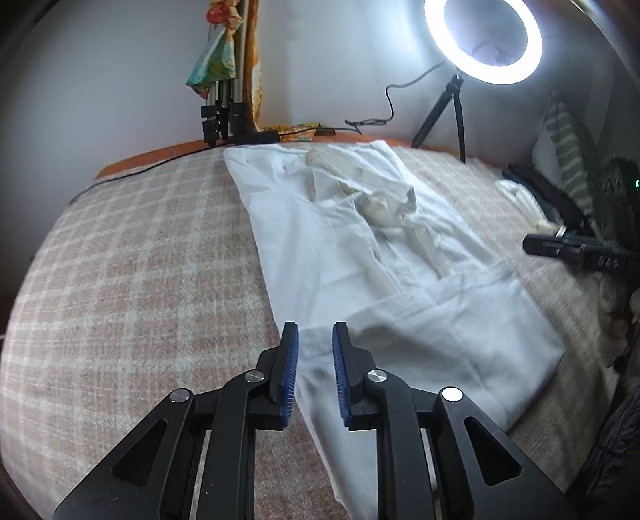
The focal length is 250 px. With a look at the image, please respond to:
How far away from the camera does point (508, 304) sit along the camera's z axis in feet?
0.553

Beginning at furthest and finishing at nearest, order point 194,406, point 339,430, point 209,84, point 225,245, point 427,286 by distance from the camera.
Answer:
point 209,84, point 225,245, point 427,286, point 339,430, point 194,406

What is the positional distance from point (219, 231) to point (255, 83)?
27.4 centimetres

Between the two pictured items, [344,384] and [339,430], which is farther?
[339,430]

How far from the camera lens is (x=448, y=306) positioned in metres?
0.153

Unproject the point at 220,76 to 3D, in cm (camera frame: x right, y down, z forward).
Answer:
(-13.8, -27.7, 26.3)

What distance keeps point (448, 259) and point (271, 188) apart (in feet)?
0.589

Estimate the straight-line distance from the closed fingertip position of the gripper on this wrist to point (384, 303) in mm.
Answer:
46

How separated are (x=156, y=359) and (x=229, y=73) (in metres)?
0.369

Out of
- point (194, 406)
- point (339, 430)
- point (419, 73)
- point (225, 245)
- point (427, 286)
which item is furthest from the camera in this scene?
point (419, 73)

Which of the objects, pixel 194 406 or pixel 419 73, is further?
pixel 419 73

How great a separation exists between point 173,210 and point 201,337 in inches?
6.10

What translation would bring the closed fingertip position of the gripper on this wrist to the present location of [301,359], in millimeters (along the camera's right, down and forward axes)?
(-7, 16, 0)

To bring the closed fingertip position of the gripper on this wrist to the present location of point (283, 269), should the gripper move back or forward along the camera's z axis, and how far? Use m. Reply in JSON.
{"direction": "forward", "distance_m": 0.044}

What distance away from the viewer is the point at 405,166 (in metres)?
0.356

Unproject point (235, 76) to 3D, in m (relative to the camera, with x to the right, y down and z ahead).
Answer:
(-0.118, -0.282, 0.272)

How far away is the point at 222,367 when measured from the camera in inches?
5.06

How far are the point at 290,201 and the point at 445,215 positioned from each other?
0.172 m

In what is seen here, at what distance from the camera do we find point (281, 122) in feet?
1.345

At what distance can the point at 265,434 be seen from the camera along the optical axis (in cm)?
10.5

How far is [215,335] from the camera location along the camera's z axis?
142mm

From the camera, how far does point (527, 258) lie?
23.5cm

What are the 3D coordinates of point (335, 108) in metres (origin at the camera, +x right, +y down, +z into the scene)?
(0.040, -0.307, 0.410)

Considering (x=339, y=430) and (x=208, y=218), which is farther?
(x=208, y=218)

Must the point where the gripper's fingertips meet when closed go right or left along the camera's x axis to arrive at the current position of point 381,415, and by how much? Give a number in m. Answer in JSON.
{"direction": "right", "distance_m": 0.019}

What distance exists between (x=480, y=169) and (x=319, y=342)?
0.551 metres

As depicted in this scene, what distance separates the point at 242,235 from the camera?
204 mm
